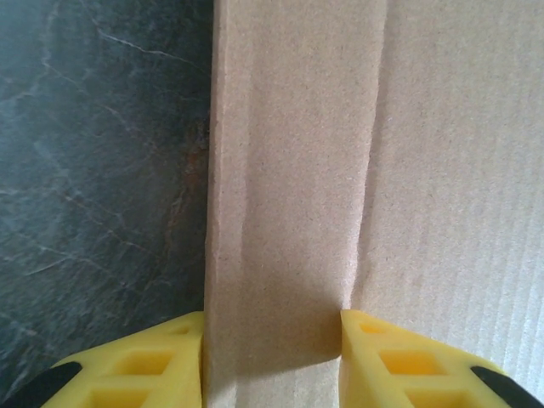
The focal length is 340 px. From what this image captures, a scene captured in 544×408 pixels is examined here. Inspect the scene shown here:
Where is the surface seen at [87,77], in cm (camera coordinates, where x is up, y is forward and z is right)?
(3.1, 8.1, -4.4)

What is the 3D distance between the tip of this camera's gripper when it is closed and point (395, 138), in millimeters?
65

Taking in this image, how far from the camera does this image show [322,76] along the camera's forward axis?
0.08 meters

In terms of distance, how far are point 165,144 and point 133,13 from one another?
36mm

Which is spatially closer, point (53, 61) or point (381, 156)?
point (53, 61)

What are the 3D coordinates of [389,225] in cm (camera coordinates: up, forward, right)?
(-0.6, 10.2, 3.7)

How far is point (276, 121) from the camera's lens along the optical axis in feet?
0.25

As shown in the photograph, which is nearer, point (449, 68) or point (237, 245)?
point (237, 245)

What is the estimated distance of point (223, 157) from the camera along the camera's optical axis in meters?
0.07

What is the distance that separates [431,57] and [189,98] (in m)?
0.07

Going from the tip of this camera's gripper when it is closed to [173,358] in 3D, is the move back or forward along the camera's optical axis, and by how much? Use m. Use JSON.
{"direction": "back", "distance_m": 0.026}

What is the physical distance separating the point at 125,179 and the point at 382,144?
2.88 inches

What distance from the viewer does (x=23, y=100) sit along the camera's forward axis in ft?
0.23

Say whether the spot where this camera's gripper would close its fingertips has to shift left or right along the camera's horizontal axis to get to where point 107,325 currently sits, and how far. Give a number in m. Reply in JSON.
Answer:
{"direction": "left", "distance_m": 0.045}

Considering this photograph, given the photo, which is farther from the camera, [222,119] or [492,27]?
[492,27]

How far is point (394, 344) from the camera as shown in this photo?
7.2 cm

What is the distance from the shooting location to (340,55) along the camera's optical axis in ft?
0.26

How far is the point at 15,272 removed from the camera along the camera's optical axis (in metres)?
0.07

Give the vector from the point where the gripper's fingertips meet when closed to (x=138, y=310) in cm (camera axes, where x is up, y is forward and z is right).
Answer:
(0.3, 0.5, -3.9)

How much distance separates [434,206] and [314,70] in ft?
0.21

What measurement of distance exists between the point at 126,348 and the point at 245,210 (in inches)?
1.54

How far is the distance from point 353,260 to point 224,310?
0.129 feet

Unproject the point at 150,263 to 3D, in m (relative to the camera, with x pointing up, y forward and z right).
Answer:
(-0.018, 0.101, -0.036)

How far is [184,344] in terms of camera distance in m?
0.07

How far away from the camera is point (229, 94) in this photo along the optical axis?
69 millimetres
